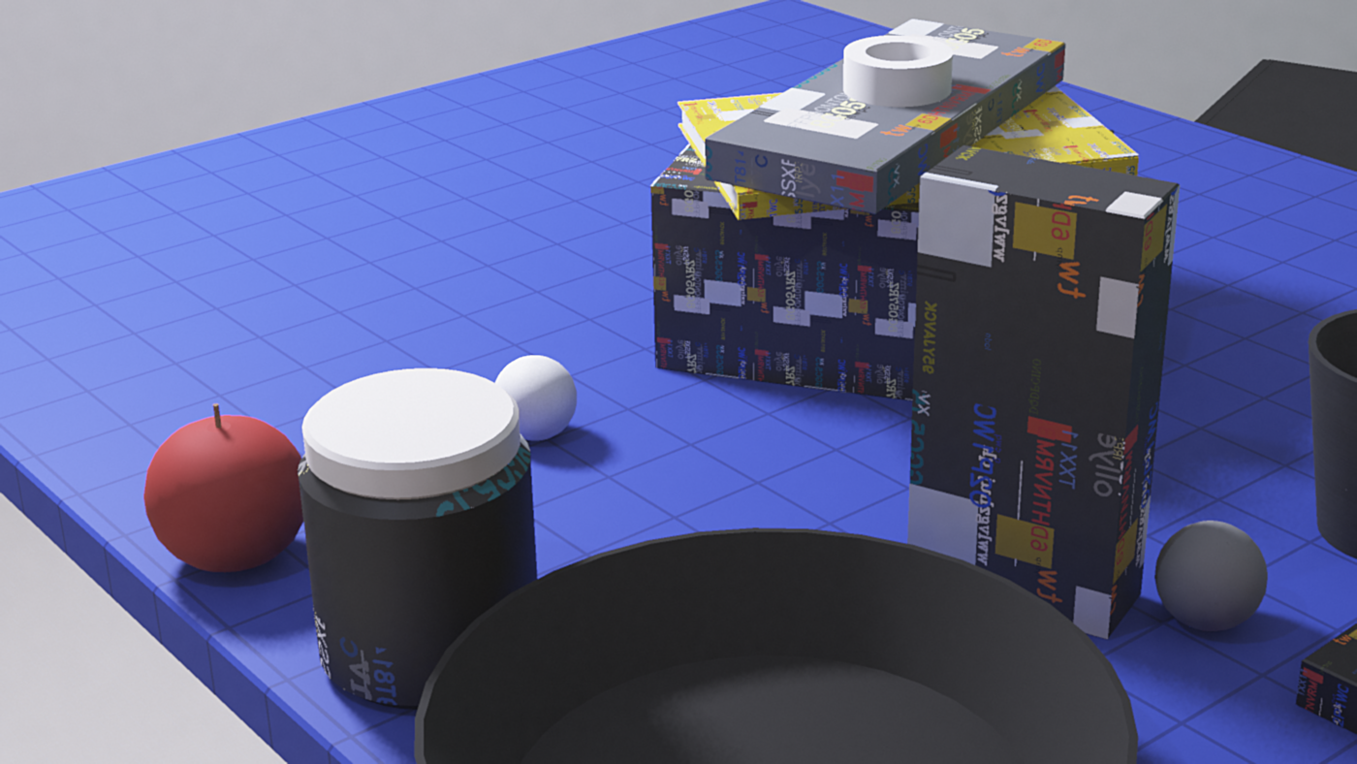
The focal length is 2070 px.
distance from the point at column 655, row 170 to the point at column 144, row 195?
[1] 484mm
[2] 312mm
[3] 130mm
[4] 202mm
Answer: [2] 312mm
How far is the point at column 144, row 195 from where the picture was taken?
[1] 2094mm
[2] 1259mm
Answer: [2] 1259mm
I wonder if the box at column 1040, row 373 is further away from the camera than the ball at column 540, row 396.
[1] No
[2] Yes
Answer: [1] No
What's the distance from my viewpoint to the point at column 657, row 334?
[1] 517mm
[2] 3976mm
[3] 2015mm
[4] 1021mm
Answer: [4] 1021mm
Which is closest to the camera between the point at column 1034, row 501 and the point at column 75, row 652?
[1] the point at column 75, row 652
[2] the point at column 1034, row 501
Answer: [2] the point at column 1034, row 501
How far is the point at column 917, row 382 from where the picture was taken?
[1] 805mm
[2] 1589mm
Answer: [1] 805mm
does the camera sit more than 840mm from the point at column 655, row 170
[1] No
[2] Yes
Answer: [2] Yes
